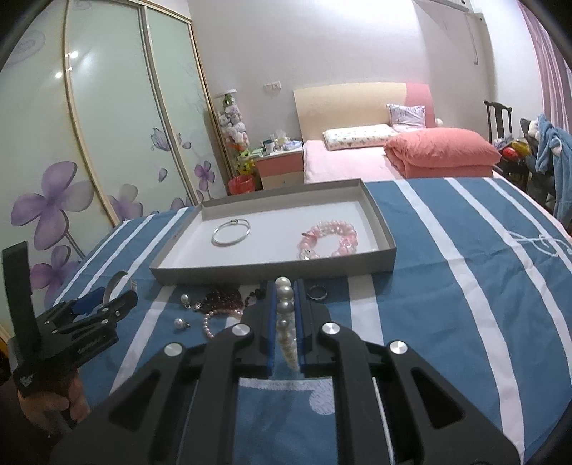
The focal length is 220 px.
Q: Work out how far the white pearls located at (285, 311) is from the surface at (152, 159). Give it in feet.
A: Approximately 5.0 feet.
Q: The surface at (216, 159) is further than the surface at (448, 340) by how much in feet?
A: Approximately 6.5 feet.
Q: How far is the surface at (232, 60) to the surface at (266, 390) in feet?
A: Approximately 8.3 feet.
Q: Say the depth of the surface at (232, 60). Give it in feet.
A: Approximately 5.6 feet.
